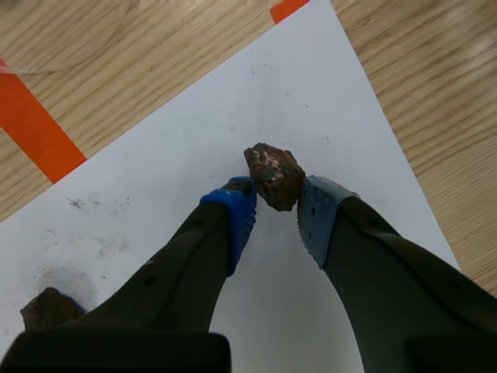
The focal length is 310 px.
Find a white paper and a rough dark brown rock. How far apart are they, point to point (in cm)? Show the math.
White paper: at (293, 92), depth ~ 12.7 cm
Rough dark brown rock: at (276, 174), depth ~ 13.3 cm
Difference across the image ~ 3.4 cm
Depth difference = 13.3 - 12.7 = 0.6 cm
Straight-line distance = sqrt(difference across the image**2 + depth difference**2) = sqrt(3.4**2 + 0.6**2) = 3.5 cm
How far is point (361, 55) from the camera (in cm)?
12.3
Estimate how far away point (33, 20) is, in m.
0.114
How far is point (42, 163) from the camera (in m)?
0.131
